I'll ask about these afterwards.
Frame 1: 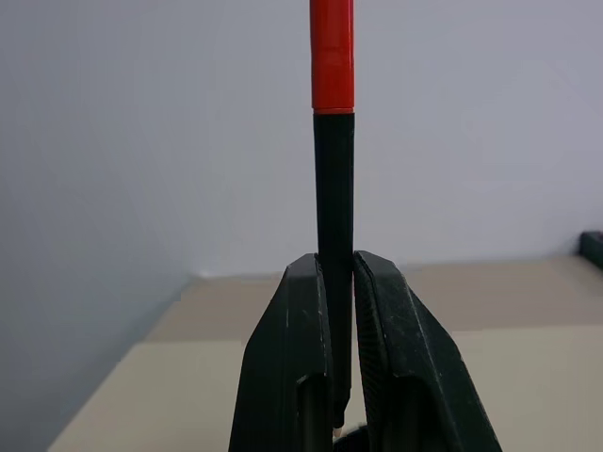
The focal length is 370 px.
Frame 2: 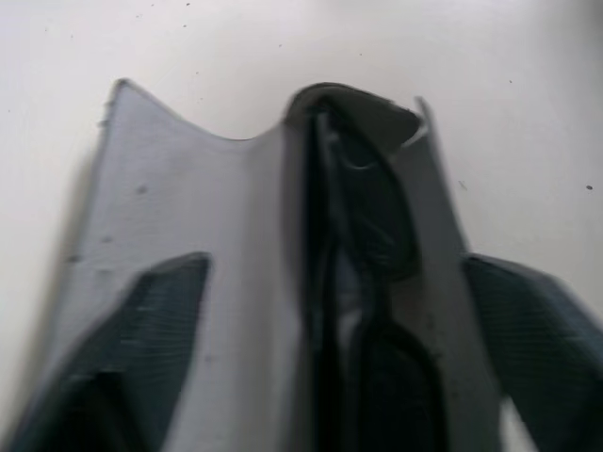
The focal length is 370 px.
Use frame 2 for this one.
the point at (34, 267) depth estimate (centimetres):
12
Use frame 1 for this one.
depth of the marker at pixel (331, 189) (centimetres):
9
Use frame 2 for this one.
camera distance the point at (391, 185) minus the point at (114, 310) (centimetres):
6
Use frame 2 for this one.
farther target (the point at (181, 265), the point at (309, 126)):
point at (309, 126)
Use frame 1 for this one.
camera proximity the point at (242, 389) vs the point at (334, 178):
point at (242, 389)
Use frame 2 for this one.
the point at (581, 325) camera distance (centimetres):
6
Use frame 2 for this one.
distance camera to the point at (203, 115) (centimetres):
15
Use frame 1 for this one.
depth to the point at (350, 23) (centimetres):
8
